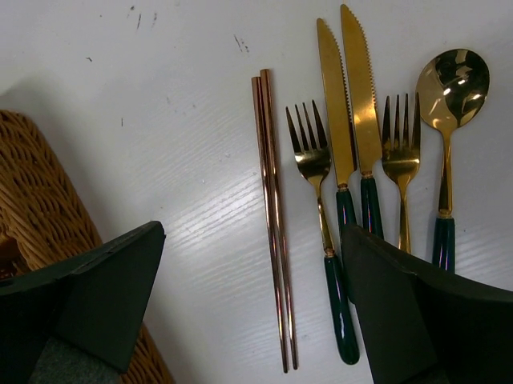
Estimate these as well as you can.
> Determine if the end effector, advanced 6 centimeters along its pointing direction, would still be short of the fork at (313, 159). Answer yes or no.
yes
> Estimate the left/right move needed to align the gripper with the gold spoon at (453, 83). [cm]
12.0 centimeters to the right
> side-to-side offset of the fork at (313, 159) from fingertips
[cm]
4.0 centimeters to the right
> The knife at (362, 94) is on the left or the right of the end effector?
right
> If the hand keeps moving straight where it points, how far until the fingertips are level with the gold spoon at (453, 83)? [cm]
9.0 centimeters
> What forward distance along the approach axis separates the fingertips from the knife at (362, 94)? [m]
0.103 meters
